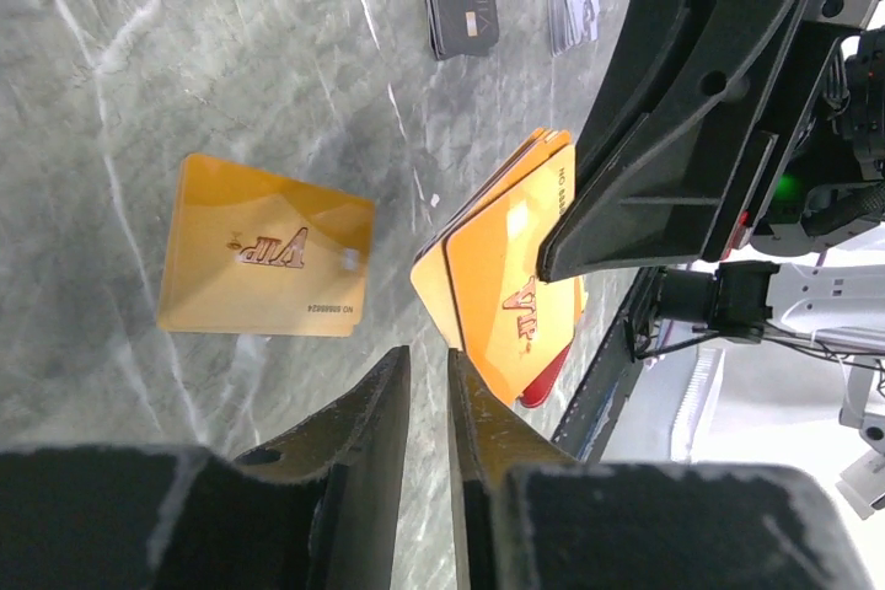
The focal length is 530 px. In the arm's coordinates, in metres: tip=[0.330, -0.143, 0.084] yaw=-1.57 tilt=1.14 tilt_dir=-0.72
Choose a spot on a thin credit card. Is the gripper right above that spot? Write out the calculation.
Thin credit card: pixel (268, 252)
Going straight down, the gripper lands at: (263, 327)
Error right in the picture ≈ 0.002 m
Error up in the picture ≈ 0.027 m
Picture right, in the arm's axes = (cos(yaw), sin(yaw)) = (cos(-1.57), sin(-1.57)) = (0.001, -1.000)
Picture up, in the arm's axes = (-sin(yaw), cos(yaw)) = (1.000, 0.001)
Move = error right * picture right + error up * picture up = 0.002 * (0.001, -1.000) + 0.027 * (1.000, 0.001) = (0.027, -0.002) m
New position = tip + move = (0.330, -0.143) + (0.027, -0.002) = (0.357, -0.145) m
Distance to move = sqrt(0.027^2 + (-0.002)^2) = 0.027 m
Lined up (within 0.02 m)? 0.027 >= 0.02, so no
